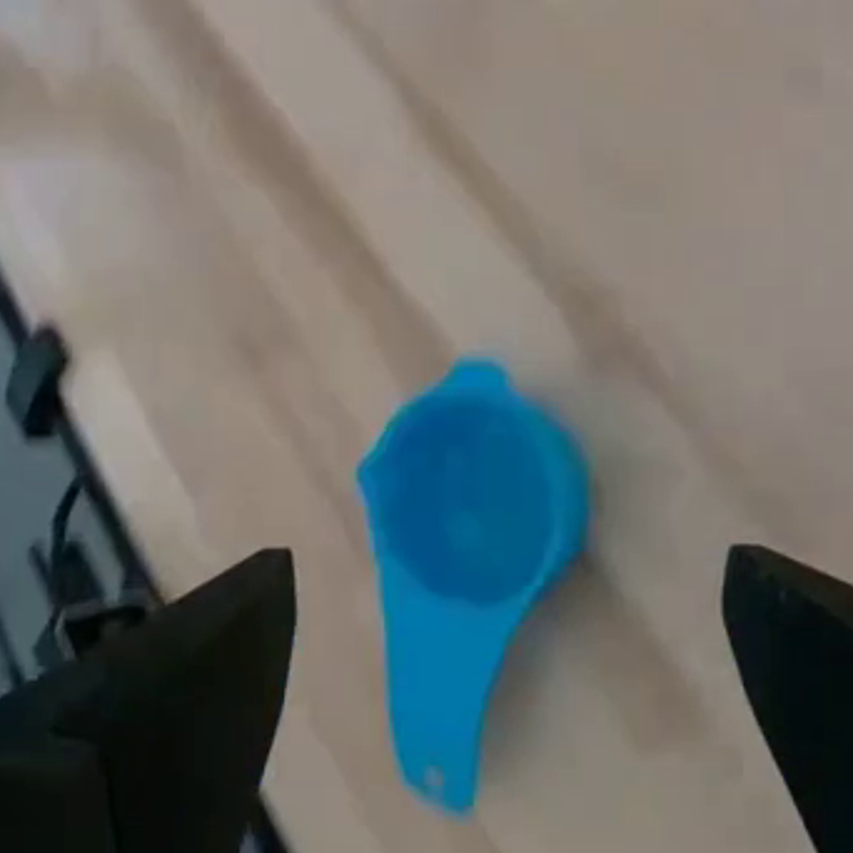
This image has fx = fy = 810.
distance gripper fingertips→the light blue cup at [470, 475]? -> About 5.4 in.
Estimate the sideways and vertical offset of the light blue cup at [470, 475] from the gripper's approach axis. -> Right: 0.1 in, down: 1.6 in.
